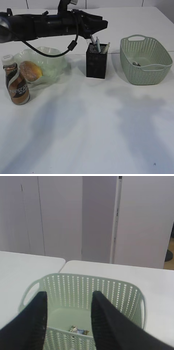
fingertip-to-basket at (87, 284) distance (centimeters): 28.5
